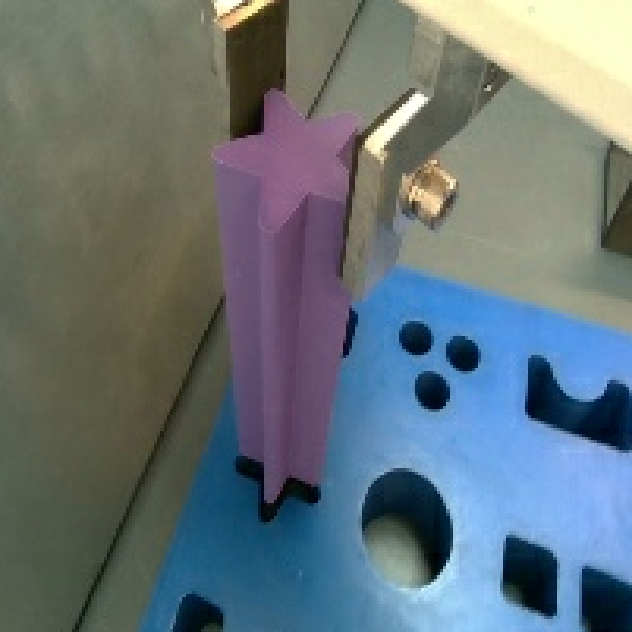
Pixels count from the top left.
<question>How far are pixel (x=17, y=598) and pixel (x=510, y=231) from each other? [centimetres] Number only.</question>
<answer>37.4</answer>
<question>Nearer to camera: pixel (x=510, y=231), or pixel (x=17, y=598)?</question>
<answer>pixel (x=17, y=598)</answer>
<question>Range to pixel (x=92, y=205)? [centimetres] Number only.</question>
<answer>29.7</answer>
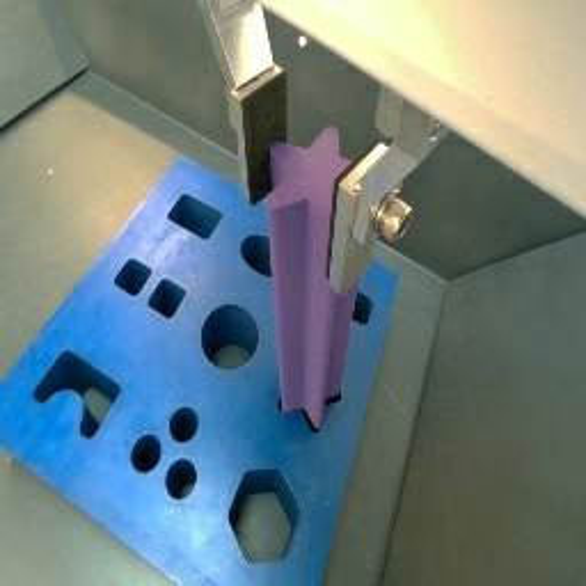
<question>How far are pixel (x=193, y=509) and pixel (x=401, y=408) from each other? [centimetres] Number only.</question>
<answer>18.6</answer>
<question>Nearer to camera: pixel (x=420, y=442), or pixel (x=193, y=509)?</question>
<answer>pixel (x=193, y=509)</answer>
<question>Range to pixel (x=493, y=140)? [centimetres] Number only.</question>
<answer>7.0</answer>
